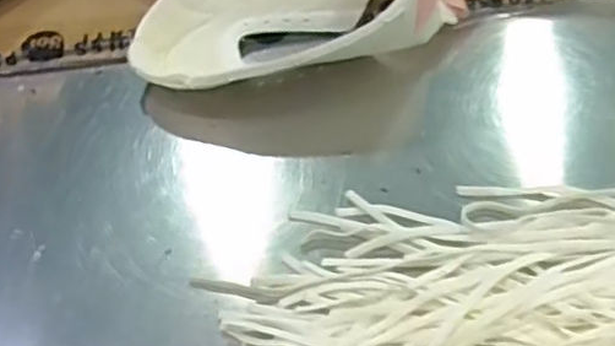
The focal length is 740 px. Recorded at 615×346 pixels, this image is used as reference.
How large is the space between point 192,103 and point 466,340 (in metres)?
0.281

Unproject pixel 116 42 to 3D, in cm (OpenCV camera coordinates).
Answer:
(-15.7, -10.8, 62.0)

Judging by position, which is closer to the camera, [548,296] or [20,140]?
[548,296]

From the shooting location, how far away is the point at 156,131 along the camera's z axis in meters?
0.558

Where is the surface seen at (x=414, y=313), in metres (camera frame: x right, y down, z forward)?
(0.063, 0.083, 0.438)

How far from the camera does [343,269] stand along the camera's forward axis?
470 mm

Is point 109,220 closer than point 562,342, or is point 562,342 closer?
point 562,342

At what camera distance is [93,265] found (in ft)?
1.625

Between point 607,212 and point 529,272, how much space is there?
73mm

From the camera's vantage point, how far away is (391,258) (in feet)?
1.542

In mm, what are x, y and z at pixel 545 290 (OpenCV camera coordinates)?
(142, 70, 441)

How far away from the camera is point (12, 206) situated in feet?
1.732

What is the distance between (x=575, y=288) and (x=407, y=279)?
3.92 inches

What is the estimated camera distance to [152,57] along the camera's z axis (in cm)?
58.8

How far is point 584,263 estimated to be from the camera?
452 millimetres

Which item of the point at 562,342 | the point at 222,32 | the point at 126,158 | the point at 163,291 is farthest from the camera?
the point at 222,32

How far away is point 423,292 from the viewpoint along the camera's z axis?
443mm

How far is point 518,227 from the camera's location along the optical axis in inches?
18.70

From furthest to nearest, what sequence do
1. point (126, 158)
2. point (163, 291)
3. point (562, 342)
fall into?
point (126, 158)
point (163, 291)
point (562, 342)

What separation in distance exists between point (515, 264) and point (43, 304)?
11.77 inches

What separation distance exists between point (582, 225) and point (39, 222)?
0.363 m

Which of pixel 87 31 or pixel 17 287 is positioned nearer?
pixel 17 287

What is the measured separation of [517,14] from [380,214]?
9.44 inches
